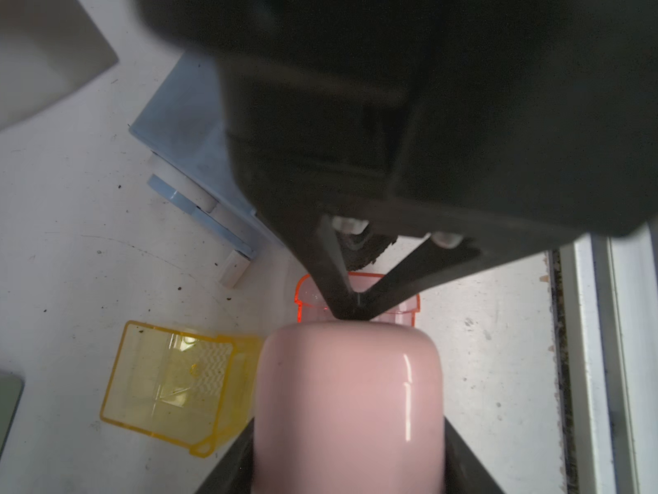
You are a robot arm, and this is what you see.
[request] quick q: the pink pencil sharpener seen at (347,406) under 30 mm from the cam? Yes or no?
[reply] No
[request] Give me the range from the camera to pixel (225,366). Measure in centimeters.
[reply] Around 15.0 cm
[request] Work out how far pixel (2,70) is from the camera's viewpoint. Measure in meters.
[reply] Around 0.219 m
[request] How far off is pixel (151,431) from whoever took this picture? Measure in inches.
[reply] Around 5.8 in
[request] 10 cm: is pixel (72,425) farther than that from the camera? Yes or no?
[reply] Yes
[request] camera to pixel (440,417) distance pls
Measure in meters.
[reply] Around 0.073 m
